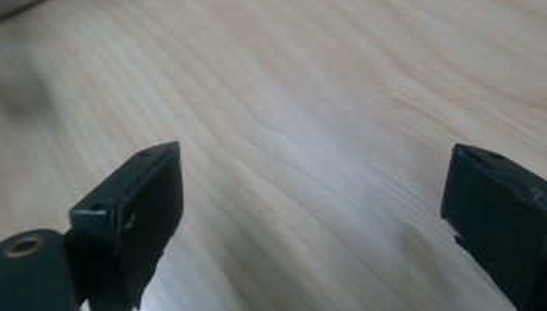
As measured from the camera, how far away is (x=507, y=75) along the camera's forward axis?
14.5 centimetres

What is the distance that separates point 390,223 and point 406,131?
0.040 m

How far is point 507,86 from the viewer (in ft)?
0.467

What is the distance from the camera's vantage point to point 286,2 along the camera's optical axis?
18.3 cm

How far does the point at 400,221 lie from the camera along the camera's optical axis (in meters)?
0.118

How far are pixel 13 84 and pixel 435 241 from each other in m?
0.203

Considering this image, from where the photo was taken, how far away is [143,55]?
0.171m

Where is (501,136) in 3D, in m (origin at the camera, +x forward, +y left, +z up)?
(0.131, -0.090, 0.008)

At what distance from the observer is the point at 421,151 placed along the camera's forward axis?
13.1 cm

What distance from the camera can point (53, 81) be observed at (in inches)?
6.57

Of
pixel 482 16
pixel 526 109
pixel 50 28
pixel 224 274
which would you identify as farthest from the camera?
pixel 50 28

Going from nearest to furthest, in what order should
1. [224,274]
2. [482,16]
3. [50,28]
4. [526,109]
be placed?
1. [224,274]
2. [526,109]
3. [482,16]
4. [50,28]

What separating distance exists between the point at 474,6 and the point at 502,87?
0.179 ft

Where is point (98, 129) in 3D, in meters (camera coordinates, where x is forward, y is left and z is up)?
(0.150, 0.077, 0.011)

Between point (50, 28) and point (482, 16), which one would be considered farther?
point (50, 28)

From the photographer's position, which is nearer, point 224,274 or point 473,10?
point 224,274

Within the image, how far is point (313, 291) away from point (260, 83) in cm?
9.2

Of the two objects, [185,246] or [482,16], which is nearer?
[185,246]

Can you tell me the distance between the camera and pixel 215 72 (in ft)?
0.529

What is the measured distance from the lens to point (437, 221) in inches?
4.60

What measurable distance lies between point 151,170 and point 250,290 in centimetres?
5.7

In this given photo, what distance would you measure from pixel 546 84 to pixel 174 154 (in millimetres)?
155

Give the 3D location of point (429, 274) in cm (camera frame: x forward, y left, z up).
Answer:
(10.9, -5.1, -3.9)
